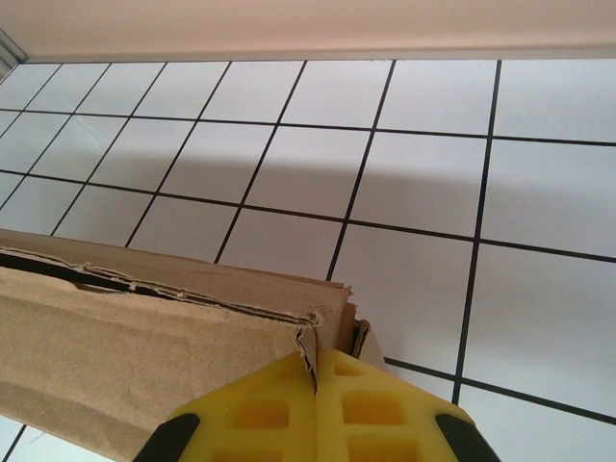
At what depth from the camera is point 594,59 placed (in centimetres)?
33.1

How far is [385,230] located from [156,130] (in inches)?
11.52

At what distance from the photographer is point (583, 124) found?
30.2 centimetres

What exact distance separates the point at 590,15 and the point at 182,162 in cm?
40.5

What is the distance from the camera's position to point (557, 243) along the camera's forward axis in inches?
10.28

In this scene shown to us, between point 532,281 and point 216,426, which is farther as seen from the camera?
point 532,281

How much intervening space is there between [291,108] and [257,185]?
99 millimetres

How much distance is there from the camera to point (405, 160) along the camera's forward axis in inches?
12.88

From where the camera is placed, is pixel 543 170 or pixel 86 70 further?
pixel 86 70

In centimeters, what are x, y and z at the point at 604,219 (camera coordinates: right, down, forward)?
(20.6, -1.0, 26.1)

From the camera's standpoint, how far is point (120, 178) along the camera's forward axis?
407mm

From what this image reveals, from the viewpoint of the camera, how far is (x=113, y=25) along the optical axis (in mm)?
524

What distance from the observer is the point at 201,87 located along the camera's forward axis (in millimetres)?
451

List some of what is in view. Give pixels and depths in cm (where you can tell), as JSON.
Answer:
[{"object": "paper box", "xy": [145, 357]}, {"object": "white gridded bench", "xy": [423, 192], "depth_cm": 30.7}]

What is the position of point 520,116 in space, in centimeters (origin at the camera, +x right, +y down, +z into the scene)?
(18.1, -10.0, 32.1)

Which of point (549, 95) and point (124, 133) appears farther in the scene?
point (124, 133)

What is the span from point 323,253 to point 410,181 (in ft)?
0.31

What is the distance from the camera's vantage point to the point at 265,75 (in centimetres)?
43.3
